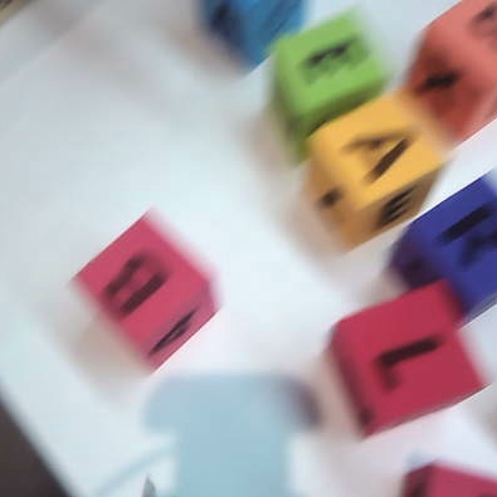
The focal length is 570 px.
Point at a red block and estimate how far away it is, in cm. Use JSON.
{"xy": [152, 292], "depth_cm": 27.6}
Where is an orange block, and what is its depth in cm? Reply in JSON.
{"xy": [482, 53], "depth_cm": 30.2}
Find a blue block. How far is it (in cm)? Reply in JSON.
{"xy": [471, 242], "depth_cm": 27.1}
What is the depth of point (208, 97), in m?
0.371
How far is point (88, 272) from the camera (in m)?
0.282
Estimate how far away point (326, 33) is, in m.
0.316
